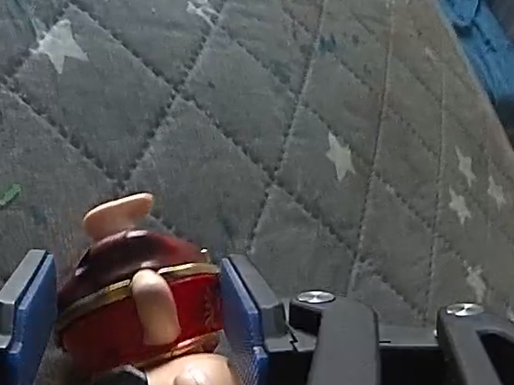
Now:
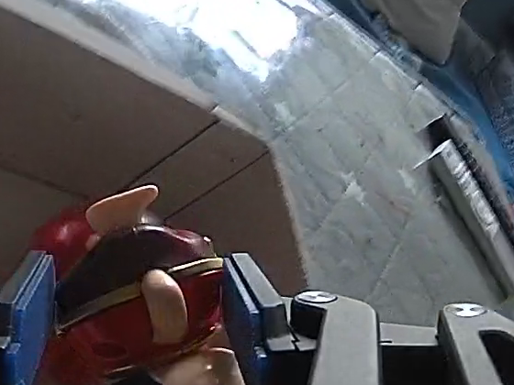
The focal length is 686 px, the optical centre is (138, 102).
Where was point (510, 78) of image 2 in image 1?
out of view
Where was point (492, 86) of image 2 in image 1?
out of view
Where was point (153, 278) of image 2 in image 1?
moved
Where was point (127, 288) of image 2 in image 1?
moved
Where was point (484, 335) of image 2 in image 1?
on the gripper
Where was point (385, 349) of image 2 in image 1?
on the gripper
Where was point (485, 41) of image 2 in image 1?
out of view
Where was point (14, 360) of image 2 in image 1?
on the gripper
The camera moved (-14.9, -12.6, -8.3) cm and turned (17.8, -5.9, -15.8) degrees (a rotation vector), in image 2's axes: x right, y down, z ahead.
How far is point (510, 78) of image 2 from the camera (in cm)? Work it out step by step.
Match in image 1: out of view, so can't triangulate
Depth by eye ≈ 212.4 cm
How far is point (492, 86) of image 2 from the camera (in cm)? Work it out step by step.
Match in image 1: out of view, so can't triangulate
Depth by eye ≈ 217.1 cm
